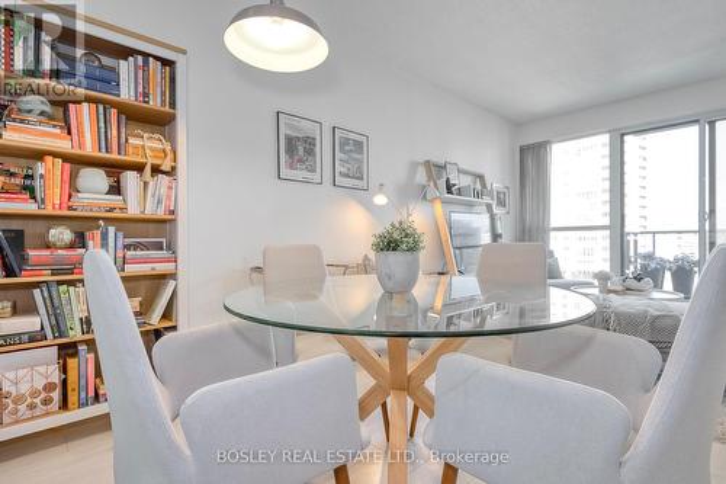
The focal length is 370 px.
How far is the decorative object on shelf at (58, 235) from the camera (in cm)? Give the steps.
Edge pixels: (46, 237), (74, 237)
Real size ≈ 14.3 cm
Size in pixels = 74 − 46 = 28 px
Distance = focal length × real size ÷ size in pixels = 370 × 14.3 ÷ 28 = 189.0 cm
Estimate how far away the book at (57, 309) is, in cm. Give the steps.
Edge pixels: (51, 282), (66, 337)
Real size ≈ 27.9 cm
Size in pixels = √((66 − 51)² + (337 − 282)²) = 57 px
Distance = focal length × real size ÷ size in pixels = 370 × 27.9 ÷ 57 = 181.1 cm
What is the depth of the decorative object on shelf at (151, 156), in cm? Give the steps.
Edge pixels: (146, 131), (146, 180)
Real size ≈ 28.3 cm
Size in pixels = 180 − 131 = 49 px
Distance = focal length × real size ÷ size in pixels = 370 × 28.3 ÷ 49 = 213.7 cm
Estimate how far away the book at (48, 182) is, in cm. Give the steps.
Edge pixels: (48, 155), (47, 209)
Real size ≈ 26.2 cm
Size in pixels = √((48 − 47)² + (209 − 155)²) = 54 px
Distance = focal length × real size ÷ size in pixels = 370 × 26.2 ÷ 54 = 179.5 cm
